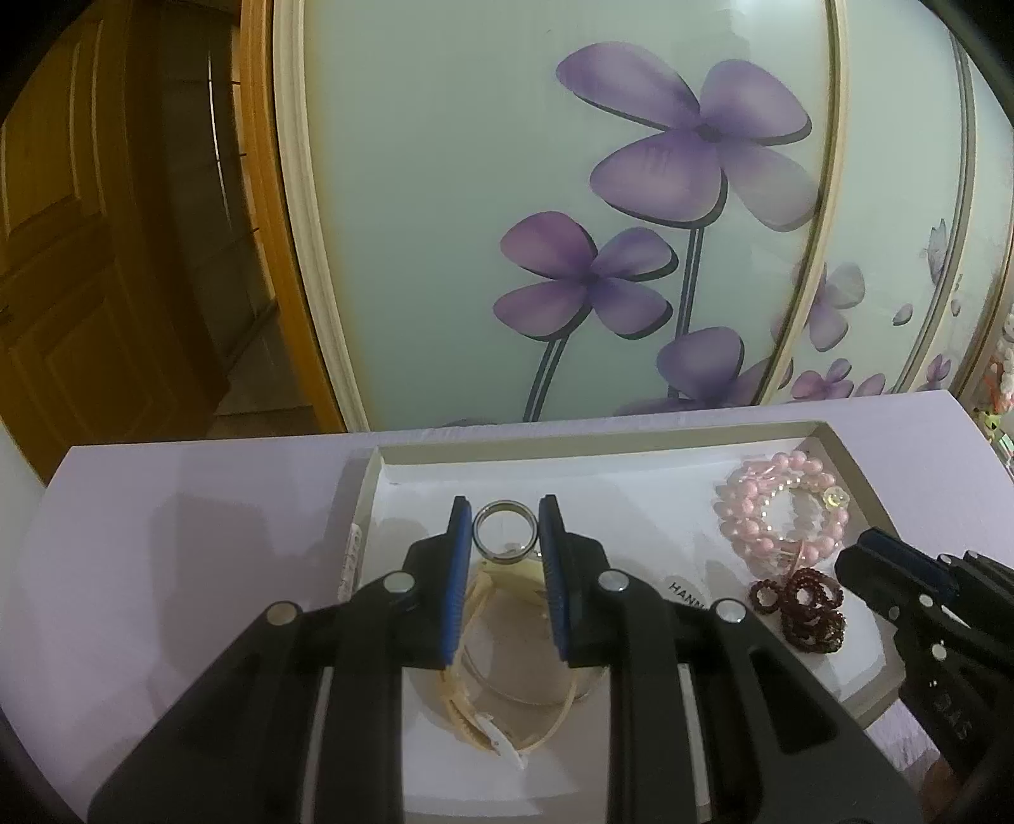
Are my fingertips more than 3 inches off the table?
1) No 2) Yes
1) No

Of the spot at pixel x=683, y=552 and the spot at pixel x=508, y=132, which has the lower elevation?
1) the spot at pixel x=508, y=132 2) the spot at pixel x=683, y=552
2) the spot at pixel x=683, y=552

